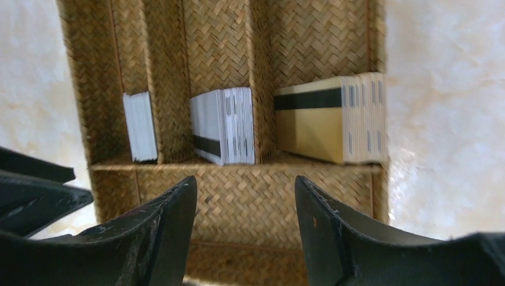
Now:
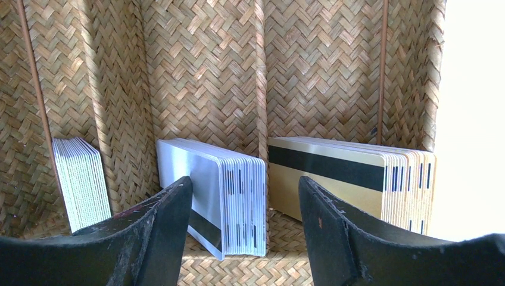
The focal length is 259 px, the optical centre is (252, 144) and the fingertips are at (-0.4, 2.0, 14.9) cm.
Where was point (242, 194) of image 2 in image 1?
[236, 114]
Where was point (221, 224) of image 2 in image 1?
[221, 137]
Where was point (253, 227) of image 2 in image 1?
[244, 139]
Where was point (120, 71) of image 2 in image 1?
[165, 42]
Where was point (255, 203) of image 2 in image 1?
[245, 120]
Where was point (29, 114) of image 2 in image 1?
[113, 82]
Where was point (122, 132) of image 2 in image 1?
[165, 83]
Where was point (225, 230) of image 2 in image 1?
[224, 142]
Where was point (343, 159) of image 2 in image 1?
[315, 90]
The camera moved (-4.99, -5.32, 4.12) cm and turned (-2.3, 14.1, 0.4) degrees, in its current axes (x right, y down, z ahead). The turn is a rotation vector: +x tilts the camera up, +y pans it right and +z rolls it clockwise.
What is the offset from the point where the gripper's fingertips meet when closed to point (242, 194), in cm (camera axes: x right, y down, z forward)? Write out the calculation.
In image 1: (236, 114)
Lens distortion: small
With the camera's turn undone = (236, 114) rotated by (2.3, -14.1, -0.4) degrees = (169, 102)
Parallax in y = 102 - 194 = -92 px
Pixels from centre = 102 - 144 = -42 px
Depth = (focal length * move down - pixels from centre * move ahead) / parallax = (259 * (-5.32) - (-42) * 4.12) / (-92) = (-1377.88 - (-173.04)) / (-92) = -1204.84 / (-92) = 13.1 cm
Right of the camera = (x - centre x) * depth / focal length = (242 - 252) * 13.1 / 259 = -0.5 cm
Down from the camera = (y - centre y) * depth / focal length = (194 - 144) * 13.1 / 259 = 2.5 cm
Offset = (right, down, depth) - fingertips = (-0.5, 2.5, 13.1) - (-0.4, 2.0, 14.9) = (-0.1, 0.5, -1.8) cm
Between the fingers? yes
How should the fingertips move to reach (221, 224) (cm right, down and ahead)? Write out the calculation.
In image 1: (221, 137)
Lens distortion: small
With the camera's turn undone = (221, 137) rotated by (2.3, -14.1, -0.4) degrees = (153, 126)
Parallax in y = 126 - 224 = -98 px
Pixels from centre = 126 - 144 = -18 px
Depth = (focal length * move down - pixels from centre * move ahead) / parallax = (259 * (-5.32) - (-18) * 4.12) / (-98) = (-1377.88 - (-74.16)) / (-98) = -1303.72 / (-98) = 13.3 cm
Right of the camera = (x - centre x) * depth / focal length = (221 - 252) * 13.3 / 259 = -1.6 cm
Down from the camera = (y - centre y) * depth / focal length = (224 - 144) * 13.3 / 259 = 4.1 cm
Offset = (right, down, depth) - fingertips = (-1.6, 4.1, 13.3) - (-0.4, 2.0, 14.9) = (-1.2, 2.1, -1.6) cm
Between the fingers? maybe
